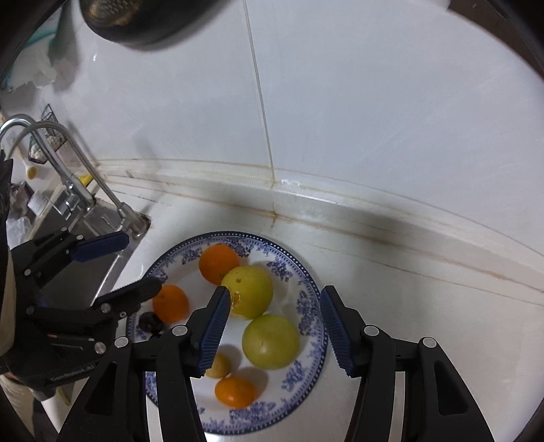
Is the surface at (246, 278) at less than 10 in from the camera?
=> Yes.
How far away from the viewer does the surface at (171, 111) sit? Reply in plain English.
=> 7.5 in.
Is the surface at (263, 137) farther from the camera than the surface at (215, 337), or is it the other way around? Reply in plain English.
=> The surface at (263, 137) is further.
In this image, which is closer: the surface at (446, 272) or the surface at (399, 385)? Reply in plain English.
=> Should be the surface at (399, 385).
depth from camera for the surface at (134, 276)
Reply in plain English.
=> 9.0 in, roughly.
